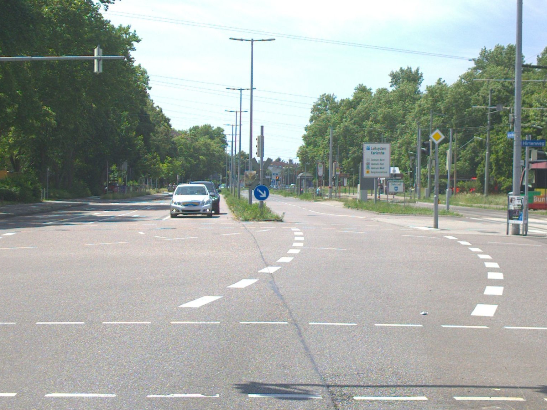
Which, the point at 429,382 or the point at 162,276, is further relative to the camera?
the point at 162,276

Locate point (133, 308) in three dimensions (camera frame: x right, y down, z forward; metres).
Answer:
(-1.64, 1.20, 14.24)

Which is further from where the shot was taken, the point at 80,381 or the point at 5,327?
the point at 5,327

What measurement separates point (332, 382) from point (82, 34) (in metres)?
72.0

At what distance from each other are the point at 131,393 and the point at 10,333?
11.4 ft

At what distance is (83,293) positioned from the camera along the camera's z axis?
638 inches

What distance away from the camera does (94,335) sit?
38.4 feet

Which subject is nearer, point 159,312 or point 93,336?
point 93,336

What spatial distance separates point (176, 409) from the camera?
8018 mm

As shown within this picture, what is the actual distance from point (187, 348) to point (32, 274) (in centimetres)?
899

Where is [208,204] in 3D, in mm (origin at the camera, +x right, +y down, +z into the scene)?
(-2793, -8, 52626)

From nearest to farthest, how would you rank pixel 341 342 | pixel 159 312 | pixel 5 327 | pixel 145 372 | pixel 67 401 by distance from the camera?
pixel 67 401 < pixel 145 372 < pixel 341 342 < pixel 5 327 < pixel 159 312

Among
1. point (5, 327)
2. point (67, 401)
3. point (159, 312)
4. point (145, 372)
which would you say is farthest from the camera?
point (159, 312)

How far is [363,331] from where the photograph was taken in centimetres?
1241

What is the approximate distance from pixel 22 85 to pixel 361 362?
50669 millimetres

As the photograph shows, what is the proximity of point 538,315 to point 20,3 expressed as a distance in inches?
1504

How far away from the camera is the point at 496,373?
9943 mm

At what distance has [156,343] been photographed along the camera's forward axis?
11.2 m

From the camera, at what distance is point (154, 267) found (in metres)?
21.1

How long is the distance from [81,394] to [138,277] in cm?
1029

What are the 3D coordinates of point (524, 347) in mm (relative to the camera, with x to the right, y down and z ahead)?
(2359, 1333, 11534)

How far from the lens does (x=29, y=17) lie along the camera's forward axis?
49112 millimetres

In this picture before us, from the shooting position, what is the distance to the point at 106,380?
9.13 metres
